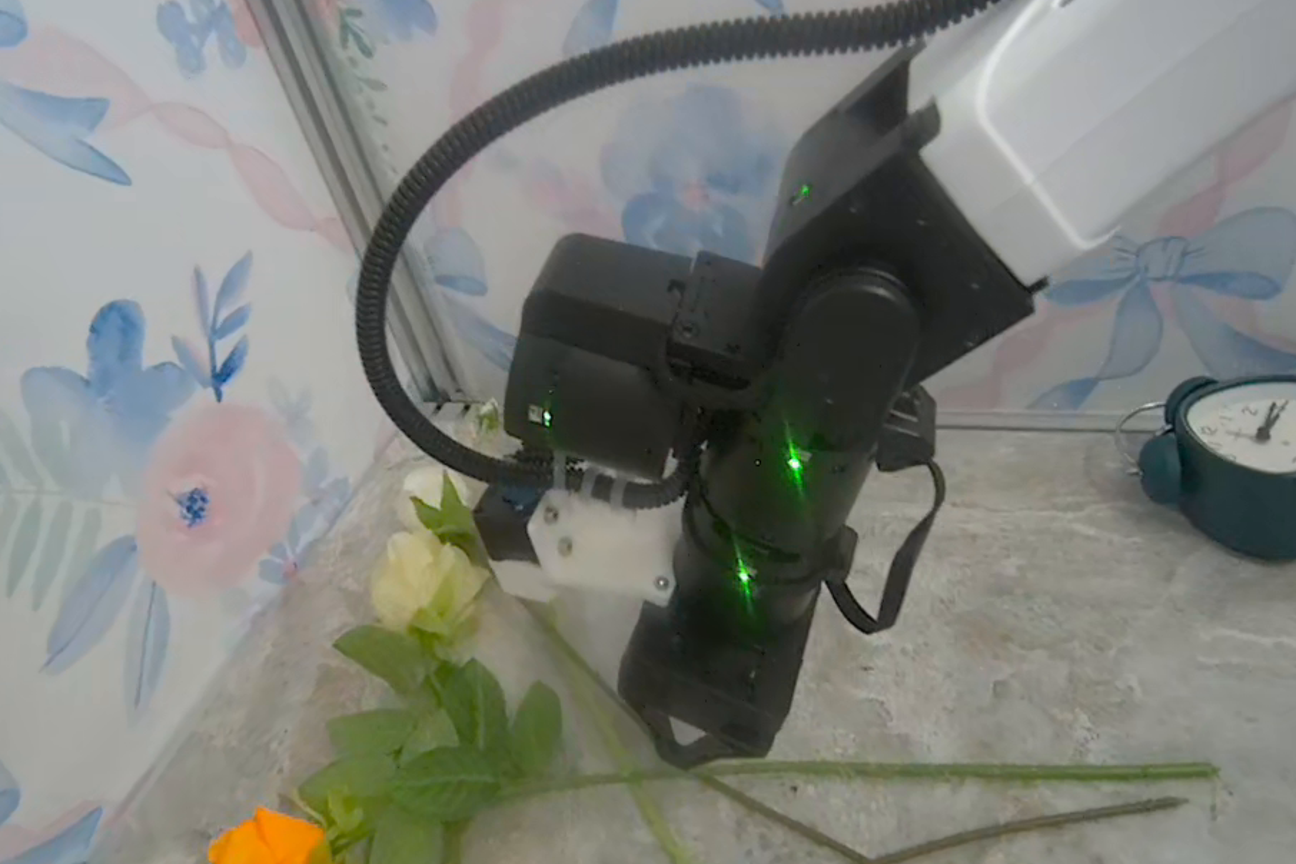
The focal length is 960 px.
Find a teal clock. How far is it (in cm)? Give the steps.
Pixel: (1236, 464)
Edge pixels: (1229, 548), (1253, 378)
Span in the image = sqrt((1253 - 1229)^2 + (548 - 378)^2) = 172 px
True span: about 9.2 cm
Depth = focal length * true span / span in the image = 960 * 9.2 / 172 = 51.3 cm
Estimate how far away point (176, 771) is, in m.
0.59
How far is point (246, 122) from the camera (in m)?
0.67
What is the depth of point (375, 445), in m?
0.80
